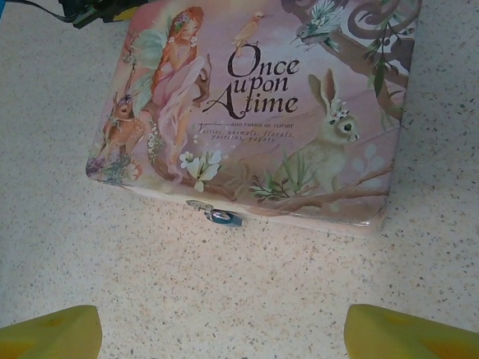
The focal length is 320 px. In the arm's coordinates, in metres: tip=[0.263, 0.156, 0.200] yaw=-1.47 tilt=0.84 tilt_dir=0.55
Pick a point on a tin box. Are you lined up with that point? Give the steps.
Tin box: at (258, 107)
Going straight down, the gripper lands at: (326, 302)
Gap right in the picture ≈ -0.020 m
Gap up in the picture ≈ 0.132 m
Picture right, in the arm's axes = (cos(yaw), sin(yaw)) = (cos(-1.47), sin(-1.47)) = (0.101, -0.995)
Picture up, in the arm's axes = (-sin(yaw), cos(yaw)) = (0.995, 0.101)
Move = gap right · picture right + gap up · picture up = -0.020 · (0.101, -0.995) + 0.132 · (0.995, 0.101) = (0.129, 0.033) m
Target = tip + move = (0.263, 0.156) + (0.129, 0.033) = (0.392, 0.189) m
Distance to move = √(0.129² + 0.033²) = 0.133 m
Lined up (within 0.02 m)? 0.133 ≥ 0.02, so no
